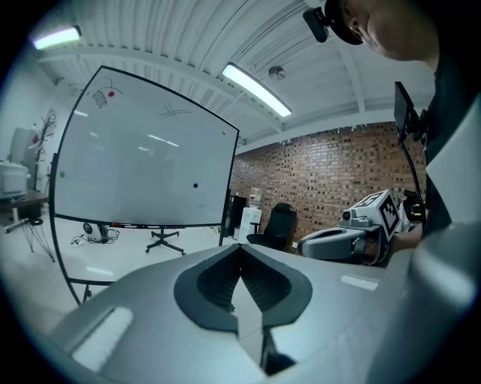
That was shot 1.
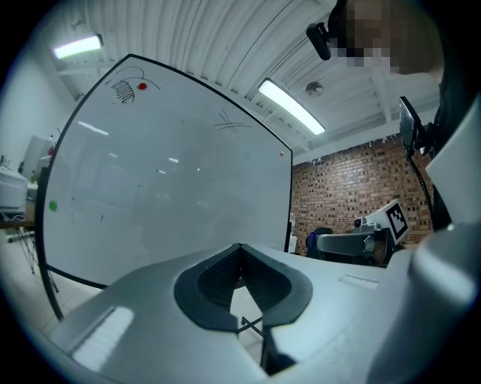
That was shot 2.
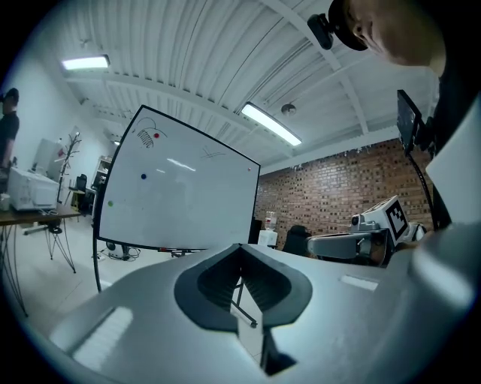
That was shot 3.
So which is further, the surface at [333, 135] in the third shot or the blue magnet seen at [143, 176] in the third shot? The surface at [333, 135] in the third shot
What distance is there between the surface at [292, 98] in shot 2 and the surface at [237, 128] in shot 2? 1.12 meters
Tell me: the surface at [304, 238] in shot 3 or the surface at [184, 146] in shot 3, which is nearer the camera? The surface at [184, 146] in shot 3
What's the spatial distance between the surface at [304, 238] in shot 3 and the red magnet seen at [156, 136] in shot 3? 2.43 meters
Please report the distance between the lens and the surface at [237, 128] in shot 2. 0.52 meters
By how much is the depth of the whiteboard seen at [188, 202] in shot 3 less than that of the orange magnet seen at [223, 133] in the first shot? 0.14 meters
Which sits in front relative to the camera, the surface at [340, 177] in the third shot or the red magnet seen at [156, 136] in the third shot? The red magnet seen at [156, 136] in the third shot
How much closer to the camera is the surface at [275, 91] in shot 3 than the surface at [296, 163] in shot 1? 0.74 meters
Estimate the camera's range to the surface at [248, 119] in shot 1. 2.51 meters
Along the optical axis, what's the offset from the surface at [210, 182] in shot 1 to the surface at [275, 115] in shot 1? 1.34 meters
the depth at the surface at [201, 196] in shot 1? 0.81 meters
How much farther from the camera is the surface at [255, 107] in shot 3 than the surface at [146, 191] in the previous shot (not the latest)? 1.03 meters
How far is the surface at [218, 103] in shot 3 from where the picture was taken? 1.72 meters
